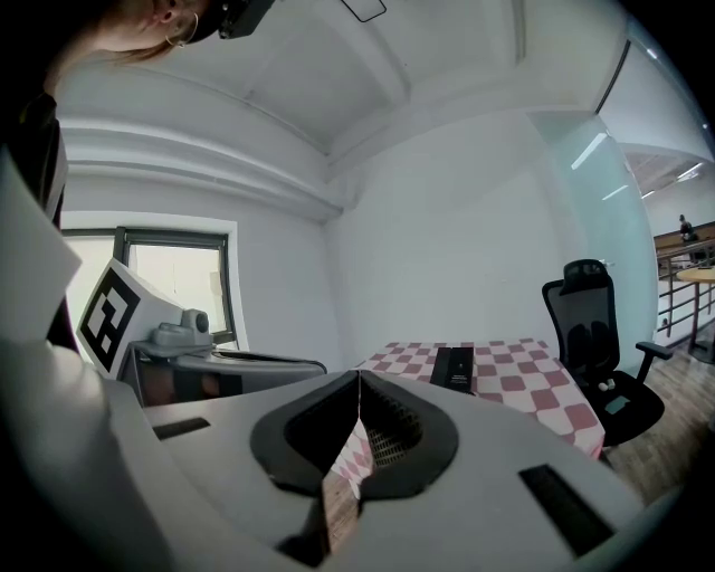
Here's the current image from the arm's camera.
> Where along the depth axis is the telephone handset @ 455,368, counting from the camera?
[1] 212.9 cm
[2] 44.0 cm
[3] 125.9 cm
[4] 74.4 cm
[2] 44.0 cm
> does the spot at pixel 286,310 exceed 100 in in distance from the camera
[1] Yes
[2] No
[2] No
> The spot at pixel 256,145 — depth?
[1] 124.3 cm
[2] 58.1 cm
[1] 124.3 cm
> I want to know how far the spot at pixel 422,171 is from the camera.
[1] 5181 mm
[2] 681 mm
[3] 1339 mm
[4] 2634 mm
[3] 1339 mm
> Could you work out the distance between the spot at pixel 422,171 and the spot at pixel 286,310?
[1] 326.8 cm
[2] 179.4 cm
[2] 179.4 cm
